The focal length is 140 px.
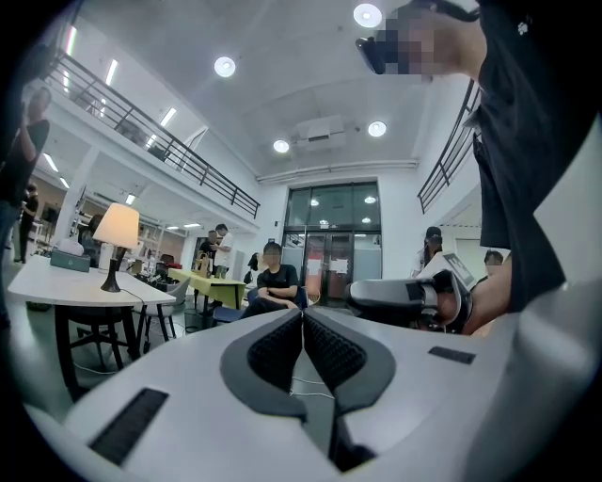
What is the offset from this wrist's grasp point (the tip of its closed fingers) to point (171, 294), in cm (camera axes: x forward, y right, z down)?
(81.3, -110.2, 39.6)

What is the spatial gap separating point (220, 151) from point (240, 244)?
11.569 feet

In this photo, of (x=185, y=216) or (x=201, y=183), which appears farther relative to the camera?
(x=185, y=216)

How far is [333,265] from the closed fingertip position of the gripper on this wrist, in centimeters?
460.6

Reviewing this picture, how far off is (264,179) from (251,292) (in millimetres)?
5204

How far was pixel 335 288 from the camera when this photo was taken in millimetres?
4326

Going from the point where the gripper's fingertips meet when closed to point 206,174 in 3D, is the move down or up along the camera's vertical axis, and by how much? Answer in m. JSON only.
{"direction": "up", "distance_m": 1.995}

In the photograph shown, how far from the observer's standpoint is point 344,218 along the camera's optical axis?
15.844ft

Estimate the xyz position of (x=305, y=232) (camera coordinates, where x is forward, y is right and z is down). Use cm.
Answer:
(512.3, 15.7, -29.9)

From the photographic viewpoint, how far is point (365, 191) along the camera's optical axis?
484.3 centimetres

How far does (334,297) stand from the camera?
4266 mm

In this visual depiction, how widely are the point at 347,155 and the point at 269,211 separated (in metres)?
3.641

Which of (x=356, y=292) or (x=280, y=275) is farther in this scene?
(x=280, y=275)

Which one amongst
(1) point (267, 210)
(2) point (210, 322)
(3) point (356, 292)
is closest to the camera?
(3) point (356, 292)

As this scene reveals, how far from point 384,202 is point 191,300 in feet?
19.666

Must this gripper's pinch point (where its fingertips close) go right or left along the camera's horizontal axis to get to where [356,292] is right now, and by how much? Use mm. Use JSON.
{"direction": "right", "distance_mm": 46}

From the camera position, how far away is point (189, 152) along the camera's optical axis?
282.9 cm

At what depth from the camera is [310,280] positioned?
465.7 centimetres

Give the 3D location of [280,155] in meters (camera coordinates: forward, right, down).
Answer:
(5.052, -0.783, -3.337)

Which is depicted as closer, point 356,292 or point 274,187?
point 356,292

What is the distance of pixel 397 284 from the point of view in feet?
0.423

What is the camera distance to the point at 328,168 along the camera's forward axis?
4.794 meters

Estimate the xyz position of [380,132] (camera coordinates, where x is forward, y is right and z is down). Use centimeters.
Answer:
(319.1, 228.2, -313.2)

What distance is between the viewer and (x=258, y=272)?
194.43 inches

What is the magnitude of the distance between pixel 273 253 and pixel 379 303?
144.8 cm

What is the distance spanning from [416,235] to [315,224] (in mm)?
3335

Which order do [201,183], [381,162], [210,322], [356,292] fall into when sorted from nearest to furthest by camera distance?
[356,292] → [210,322] → [201,183] → [381,162]
